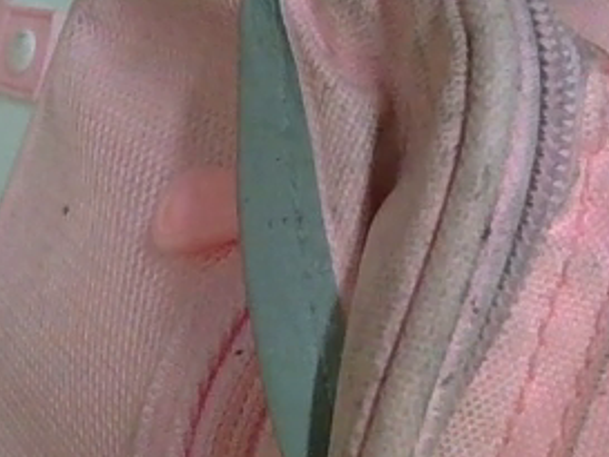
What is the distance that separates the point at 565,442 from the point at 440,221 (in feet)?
0.09

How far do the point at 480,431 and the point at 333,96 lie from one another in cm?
4.0

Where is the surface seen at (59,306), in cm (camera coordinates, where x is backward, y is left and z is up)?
(-15.6, 4.3, -1.4)

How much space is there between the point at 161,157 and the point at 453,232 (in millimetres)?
80

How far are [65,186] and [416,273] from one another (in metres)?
0.10

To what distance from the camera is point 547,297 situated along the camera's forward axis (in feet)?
0.31

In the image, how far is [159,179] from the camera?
0.493ft

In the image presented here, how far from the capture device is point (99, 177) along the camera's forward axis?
0.16 metres

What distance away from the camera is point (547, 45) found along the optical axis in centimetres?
9.2

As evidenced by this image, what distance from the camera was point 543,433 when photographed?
0.09 metres

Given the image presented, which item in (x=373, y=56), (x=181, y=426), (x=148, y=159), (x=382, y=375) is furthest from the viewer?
(x=148, y=159)

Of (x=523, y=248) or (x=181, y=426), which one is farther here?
(x=181, y=426)

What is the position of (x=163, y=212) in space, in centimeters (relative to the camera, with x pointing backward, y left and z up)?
(-14.8, 2.4, 0.3)

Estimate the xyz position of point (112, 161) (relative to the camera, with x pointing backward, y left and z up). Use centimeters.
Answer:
(-15.7, 3.4, 1.2)

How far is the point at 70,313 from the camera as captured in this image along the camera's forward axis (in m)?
0.15

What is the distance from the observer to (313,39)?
0.11 m

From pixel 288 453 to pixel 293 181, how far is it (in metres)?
0.03

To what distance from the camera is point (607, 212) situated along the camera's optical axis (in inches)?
3.91

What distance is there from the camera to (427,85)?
0.303 ft

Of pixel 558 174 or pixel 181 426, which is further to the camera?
pixel 181 426

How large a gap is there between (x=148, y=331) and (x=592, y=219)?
75mm

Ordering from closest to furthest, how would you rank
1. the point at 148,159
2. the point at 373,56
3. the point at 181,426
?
the point at 373,56
the point at 181,426
the point at 148,159

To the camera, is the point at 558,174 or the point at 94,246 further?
the point at 94,246
